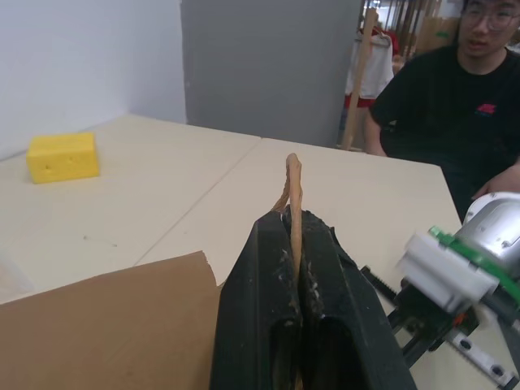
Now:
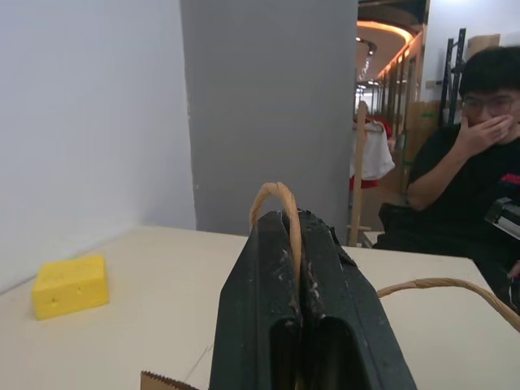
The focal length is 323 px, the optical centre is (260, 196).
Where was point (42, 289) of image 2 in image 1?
[36, 155]
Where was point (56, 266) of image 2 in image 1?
[48, 139]
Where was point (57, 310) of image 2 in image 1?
[51, 176]
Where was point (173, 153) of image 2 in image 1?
[165, 43]
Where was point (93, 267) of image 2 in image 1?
[83, 142]
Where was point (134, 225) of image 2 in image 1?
[124, 114]
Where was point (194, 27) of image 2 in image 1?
out of view
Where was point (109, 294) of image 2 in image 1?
[99, 169]
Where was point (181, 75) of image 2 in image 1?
out of view
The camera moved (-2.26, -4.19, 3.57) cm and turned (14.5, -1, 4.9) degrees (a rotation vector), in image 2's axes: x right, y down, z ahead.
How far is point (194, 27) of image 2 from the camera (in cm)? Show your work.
In image 1: out of view, so can't triangulate
Estimated depth: about 92.9 cm
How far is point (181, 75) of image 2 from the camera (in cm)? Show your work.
In image 1: out of view, so can't triangulate
Estimated depth: about 94.7 cm
